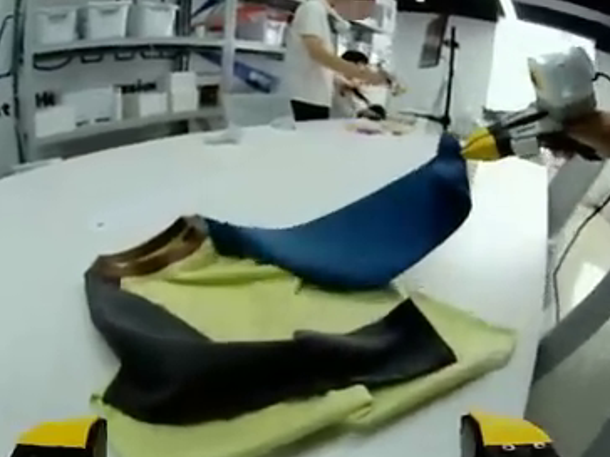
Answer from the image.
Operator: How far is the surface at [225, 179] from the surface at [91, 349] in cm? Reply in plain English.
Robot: They're about 52.7 cm apart.
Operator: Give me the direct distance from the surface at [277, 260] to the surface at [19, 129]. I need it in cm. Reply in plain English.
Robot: Estimated: 266.0 cm.
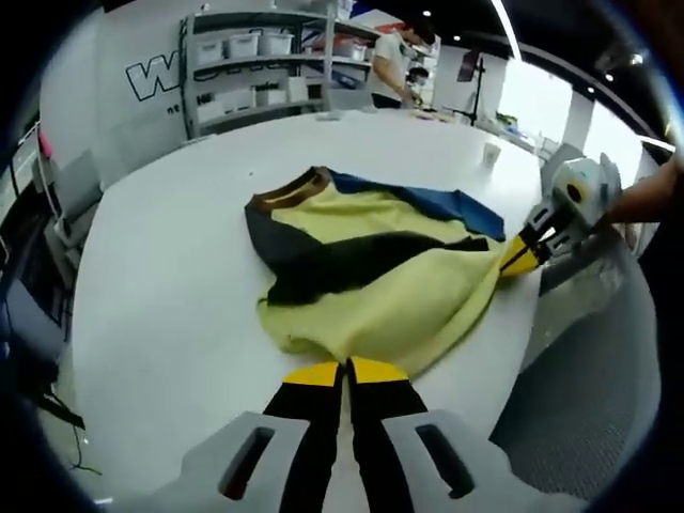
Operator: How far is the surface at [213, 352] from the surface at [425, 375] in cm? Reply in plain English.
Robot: They're about 20.6 cm apart.
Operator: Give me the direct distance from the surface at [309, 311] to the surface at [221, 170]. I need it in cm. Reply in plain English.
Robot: Estimated: 47.0 cm.
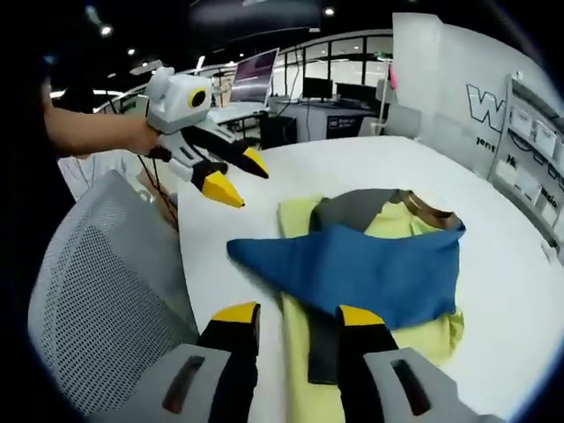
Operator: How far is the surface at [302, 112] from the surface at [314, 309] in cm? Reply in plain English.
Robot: They're about 254.7 cm apart.
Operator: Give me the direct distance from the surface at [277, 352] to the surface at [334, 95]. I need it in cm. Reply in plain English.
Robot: Estimated: 413.4 cm.
